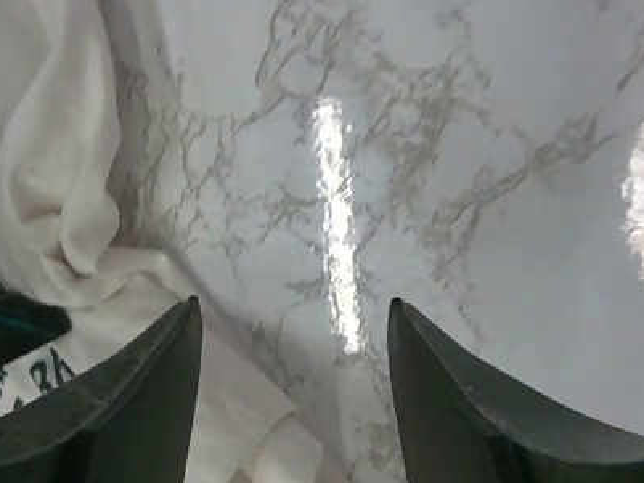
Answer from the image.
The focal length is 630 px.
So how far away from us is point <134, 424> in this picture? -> Approx. 9 cm.
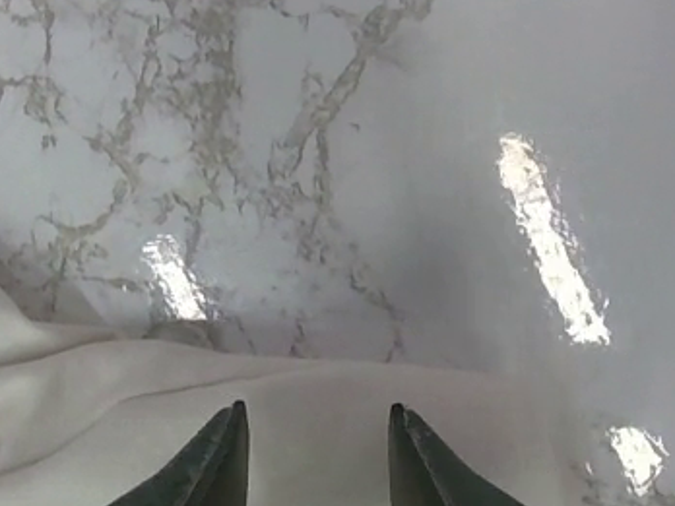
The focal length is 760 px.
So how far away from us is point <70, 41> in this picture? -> Approx. 18 cm.
